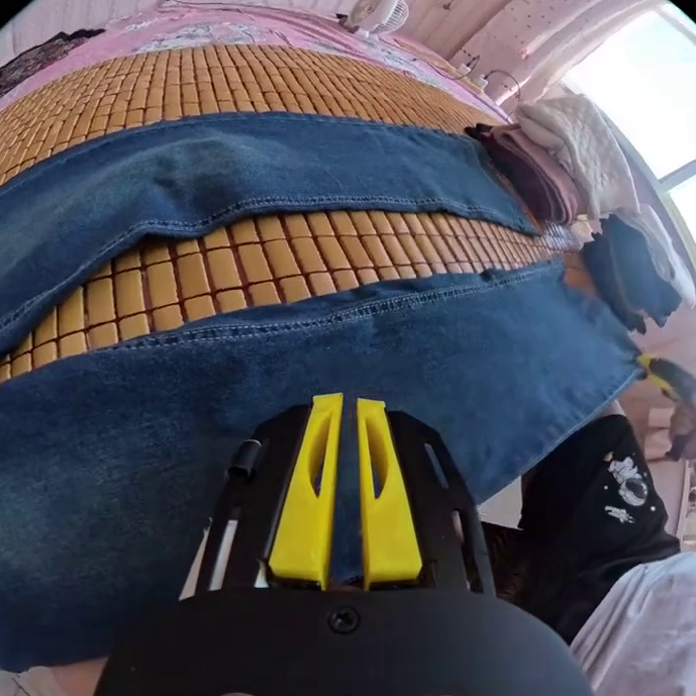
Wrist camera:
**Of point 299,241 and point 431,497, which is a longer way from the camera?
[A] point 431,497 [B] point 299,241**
[B] point 299,241

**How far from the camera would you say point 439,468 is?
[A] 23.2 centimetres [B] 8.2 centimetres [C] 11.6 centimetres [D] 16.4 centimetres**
[B] 8.2 centimetres

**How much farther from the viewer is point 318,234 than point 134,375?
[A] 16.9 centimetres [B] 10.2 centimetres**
[B] 10.2 centimetres

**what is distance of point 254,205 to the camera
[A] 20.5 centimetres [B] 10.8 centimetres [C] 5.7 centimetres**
[A] 20.5 centimetres

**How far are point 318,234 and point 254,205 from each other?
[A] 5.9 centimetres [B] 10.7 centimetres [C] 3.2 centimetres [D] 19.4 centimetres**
[A] 5.9 centimetres

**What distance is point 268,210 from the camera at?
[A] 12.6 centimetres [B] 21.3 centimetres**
[B] 21.3 centimetres

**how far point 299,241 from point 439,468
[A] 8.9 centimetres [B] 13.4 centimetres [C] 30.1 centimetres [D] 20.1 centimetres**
[D] 20.1 centimetres

